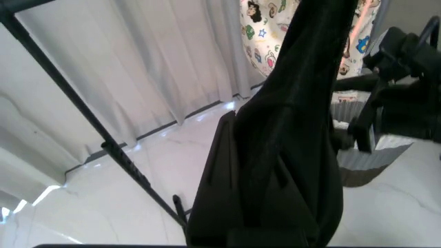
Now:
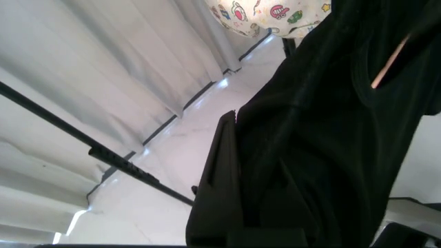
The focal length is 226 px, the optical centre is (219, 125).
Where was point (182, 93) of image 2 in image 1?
[189, 103]
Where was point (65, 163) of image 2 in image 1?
[57, 135]
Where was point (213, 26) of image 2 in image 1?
[239, 55]
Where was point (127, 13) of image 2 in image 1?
[165, 18]
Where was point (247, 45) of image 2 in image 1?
[262, 77]
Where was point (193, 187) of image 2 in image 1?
[174, 196]
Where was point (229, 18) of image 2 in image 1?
[260, 61]
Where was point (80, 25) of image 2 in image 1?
[119, 16]
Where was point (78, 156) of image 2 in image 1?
[70, 131]
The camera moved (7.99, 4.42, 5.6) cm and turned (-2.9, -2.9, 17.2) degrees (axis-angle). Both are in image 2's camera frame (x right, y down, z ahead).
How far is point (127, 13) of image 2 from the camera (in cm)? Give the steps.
Match in image 1: (165, 18)
Lens distortion: small
With the camera's turn undone = (165, 18) rotated by (2.9, 2.9, -17.2) degrees = (145, 25)
Shift in x = 145 - 127 = 18 px
Pixels from centre = 145 - 219 = -74 px
Depth = (focal length * move right - pixels from centre * move ahead) / shift = (226 * 7.99 - (-74) * 5.6) / 18 = (1805.74 - (-414.4)) / 18 = 2220.14 / 18 = 123.3 cm
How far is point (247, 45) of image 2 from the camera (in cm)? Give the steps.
Match in image 1: (262, 77)
Lens distortion: small
With the camera's turn undone = (262, 77) rotated by (2.9, 2.9, -17.2) degrees = (256, 52)
Shift in x = 256 - 247 = 9 px, too small to triangulate
Depth ~ 173.9 cm
